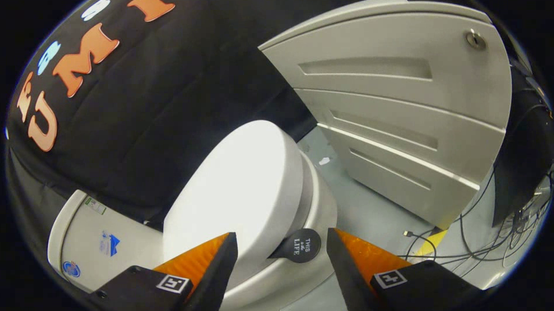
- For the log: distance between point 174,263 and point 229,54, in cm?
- Estimated: 68.4 centimetres.
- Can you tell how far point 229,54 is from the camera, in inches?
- Its depth is about 22.1 inches.
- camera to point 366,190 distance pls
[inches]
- Its depth is about 15.7 inches.
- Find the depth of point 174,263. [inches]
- About 3.5 inches.
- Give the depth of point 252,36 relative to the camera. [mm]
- Approximately 555 millimetres.
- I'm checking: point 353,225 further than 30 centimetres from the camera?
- yes
